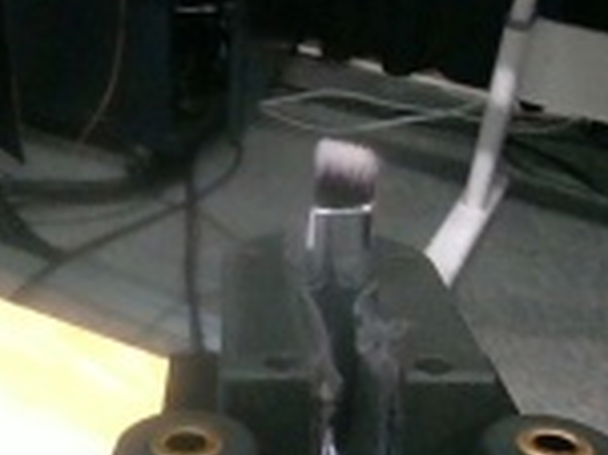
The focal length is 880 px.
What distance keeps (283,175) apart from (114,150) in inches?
14.13

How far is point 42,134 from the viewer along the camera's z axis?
174.0cm

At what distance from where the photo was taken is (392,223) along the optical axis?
170.9 centimetres

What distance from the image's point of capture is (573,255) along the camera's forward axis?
1.68 metres

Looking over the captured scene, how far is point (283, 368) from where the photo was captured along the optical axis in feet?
0.27

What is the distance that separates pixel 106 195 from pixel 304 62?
2.566ft

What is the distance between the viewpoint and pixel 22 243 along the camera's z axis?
1.48 m

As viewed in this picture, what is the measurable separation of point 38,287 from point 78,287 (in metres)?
0.07

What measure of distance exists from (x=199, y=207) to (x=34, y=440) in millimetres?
1281

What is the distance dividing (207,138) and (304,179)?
0.703ft

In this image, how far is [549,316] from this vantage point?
1.53 meters

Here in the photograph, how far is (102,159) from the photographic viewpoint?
1.75 metres

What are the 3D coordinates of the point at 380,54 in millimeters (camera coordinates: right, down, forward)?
(181, -420, 2181)

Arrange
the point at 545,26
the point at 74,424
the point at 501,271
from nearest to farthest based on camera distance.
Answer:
the point at 74,424
the point at 545,26
the point at 501,271

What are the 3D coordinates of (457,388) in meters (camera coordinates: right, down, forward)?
(0.013, 0.014, 0.078)

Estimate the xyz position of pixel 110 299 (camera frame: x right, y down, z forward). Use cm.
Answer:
(-32.2, 12.1, 142.4)

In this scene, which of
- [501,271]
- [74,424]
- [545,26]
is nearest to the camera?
[74,424]

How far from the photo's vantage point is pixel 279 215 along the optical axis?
66.53 inches

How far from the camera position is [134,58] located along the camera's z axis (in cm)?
150.8

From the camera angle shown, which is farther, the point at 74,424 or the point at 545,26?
the point at 545,26

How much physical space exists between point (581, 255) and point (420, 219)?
0.999 ft
